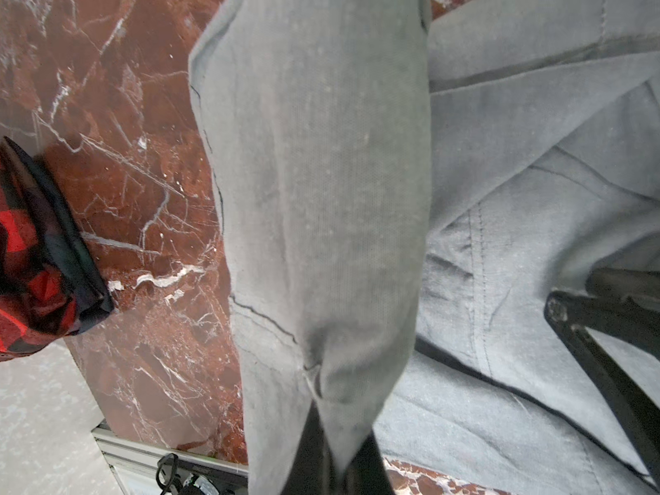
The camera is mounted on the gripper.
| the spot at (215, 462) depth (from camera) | 37.0 centimetres |
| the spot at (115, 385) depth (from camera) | 43.3 centimetres |
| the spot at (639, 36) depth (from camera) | 9.7 centimetres |
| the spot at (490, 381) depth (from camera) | 15.4 centimetres |
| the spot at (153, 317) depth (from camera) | 33.1 centimetres |
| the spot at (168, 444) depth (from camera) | 41.5 centimetres |
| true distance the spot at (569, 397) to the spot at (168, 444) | 49.2 centimetres |
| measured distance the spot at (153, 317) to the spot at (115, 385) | 19.5 centimetres |
